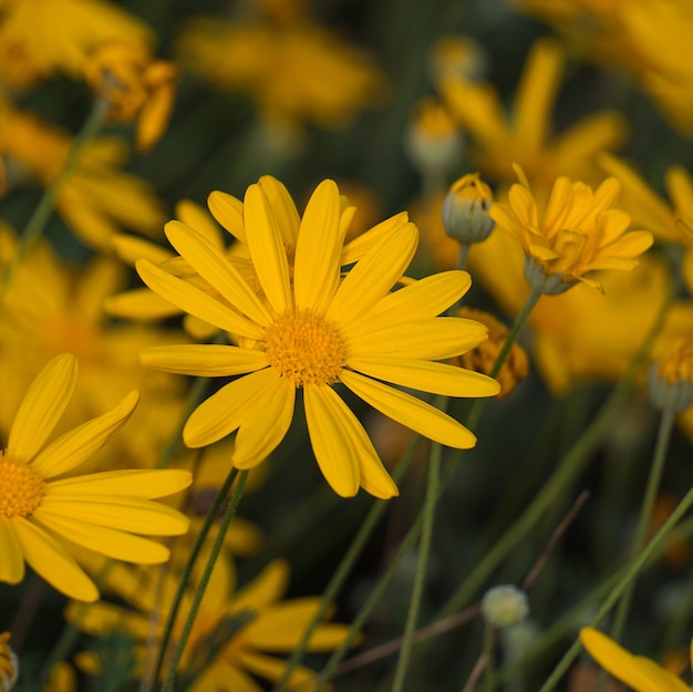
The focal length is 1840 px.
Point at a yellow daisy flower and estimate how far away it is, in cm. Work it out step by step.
Pixel: (317, 340)
Edges: (137, 267), (496, 393)
Size in the image = sqrt((496 - 137)**2 + (393 - 267)**2) = 380 px
True size ~ 6.4 cm
Depth = focal length * true size / size in the image = 1840 * 6.4 / 380 = 31.0 cm
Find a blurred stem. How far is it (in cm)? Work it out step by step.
Pixel: (421, 564)
Edges: (399, 690), (445, 398)
Size in the image = sqrt((445 - 399)**2 + (690 - 398)**2) = 296 px
True size ~ 5.0 cm
Depth = focal length * true size / size in the image = 1840 * 5.0 / 296 = 31.1 cm
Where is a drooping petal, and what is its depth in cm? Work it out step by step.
Pixel: (120, 514)
Edges: (43, 502), (188, 524)
Size in the image = sqrt((188 - 43)**2 + (524 - 502)**2) = 147 px
True size ~ 2.3 cm
Depth = focal length * true size / size in the image = 1840 * 2.3 / 147 = 28.8 cm
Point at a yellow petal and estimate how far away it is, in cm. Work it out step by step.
Pixel: (426, 375)
Edges: (347, 361), (499, 389)
Size in the image = sqrt((499 - 347)**2 + (389 - 361)**2) = 155 px
True size ~ 2.6 cm
Depth = focal length * true size / size in the image = 1840 * 2.6 / 155 = 30.9 cm
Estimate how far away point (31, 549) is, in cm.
28.7
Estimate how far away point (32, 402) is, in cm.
30.3
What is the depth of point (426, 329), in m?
0.304
